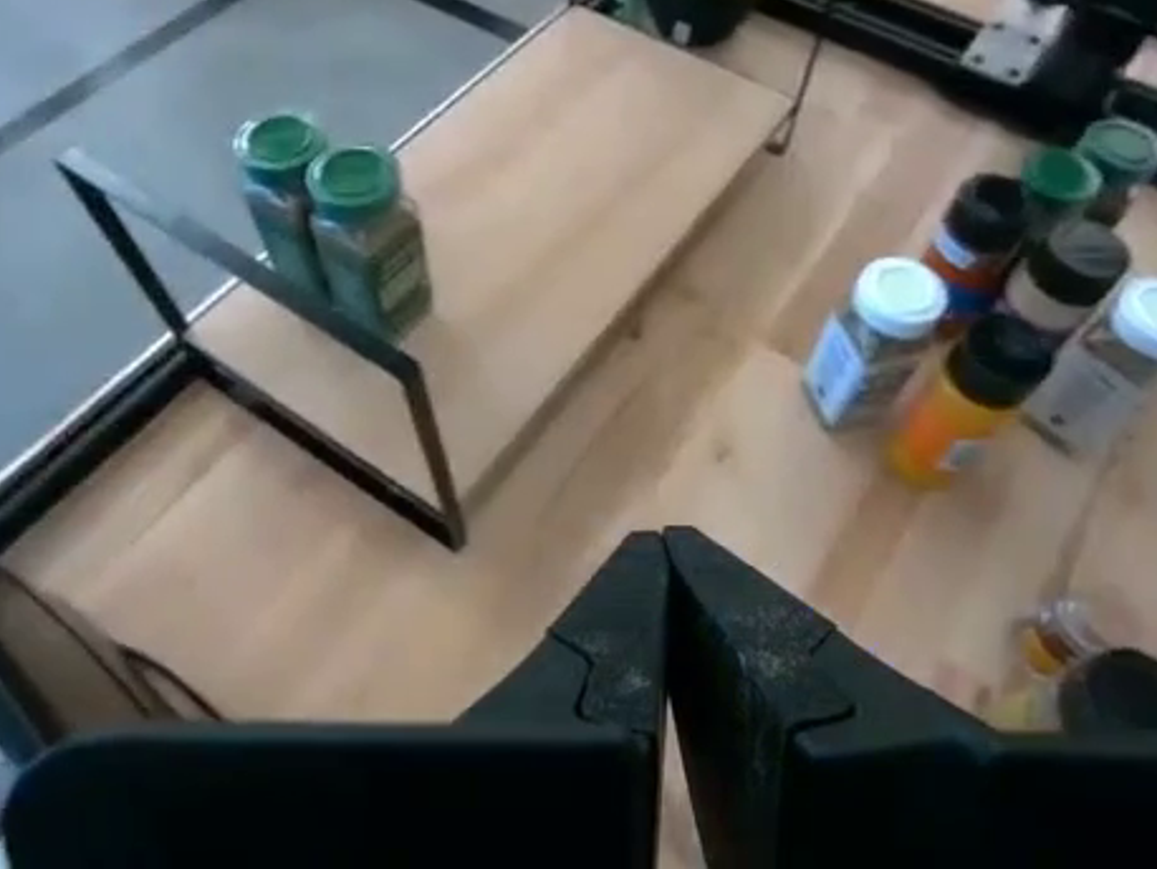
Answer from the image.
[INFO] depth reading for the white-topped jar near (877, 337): 42.3 centimeters
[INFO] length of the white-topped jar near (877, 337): 10.9 centimeters
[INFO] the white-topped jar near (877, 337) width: 5.3 centimeters
